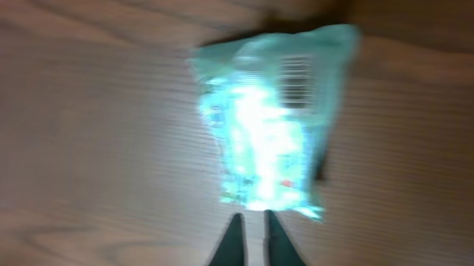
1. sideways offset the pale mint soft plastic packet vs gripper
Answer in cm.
Right: 1.1 cm.
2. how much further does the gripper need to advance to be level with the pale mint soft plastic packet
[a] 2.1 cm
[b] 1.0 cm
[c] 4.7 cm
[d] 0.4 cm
c
